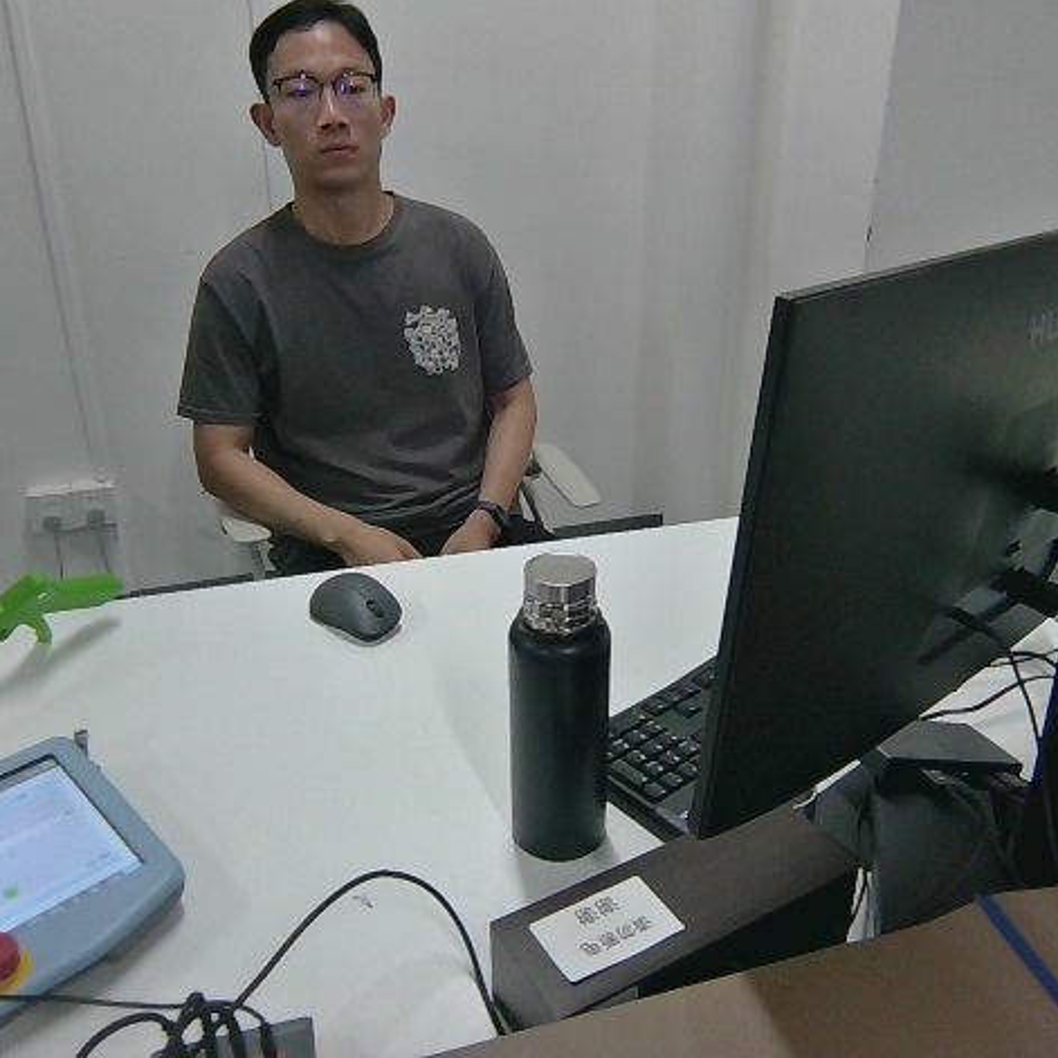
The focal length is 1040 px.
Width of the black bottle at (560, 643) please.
6.6 cm
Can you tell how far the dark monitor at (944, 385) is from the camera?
53.7 cm
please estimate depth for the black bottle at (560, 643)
67.9 cm
